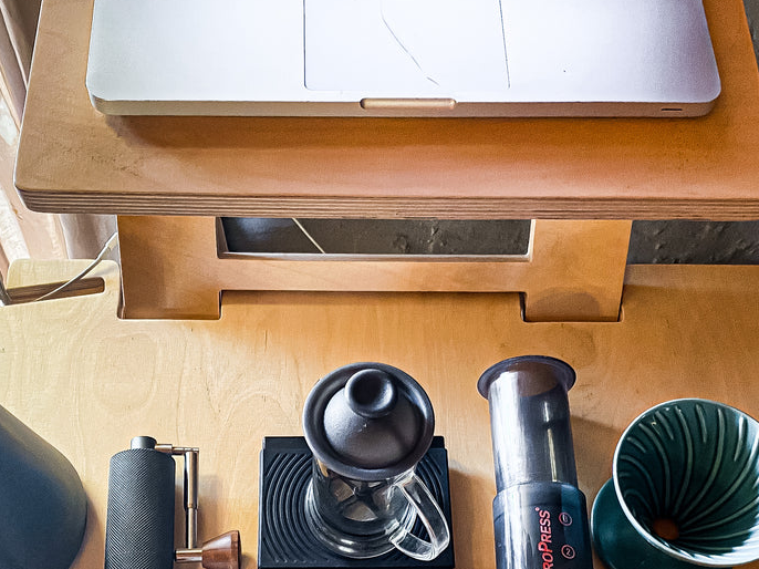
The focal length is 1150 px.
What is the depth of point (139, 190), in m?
0.72
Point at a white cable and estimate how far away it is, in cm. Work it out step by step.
Position in the image: (84, 271)
Edge pixels: (32, 301), (117, 240)
Size in pixels = √((117 - 32)² + (301 - 240)²) = 105 px
Actual size ≈ 8.4 cm
Depth = focal length × actual size / size in pixels = 1150 × 8.4 / 105 = 92.0 cm
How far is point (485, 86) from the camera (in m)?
0.72
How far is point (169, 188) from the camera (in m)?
0.72
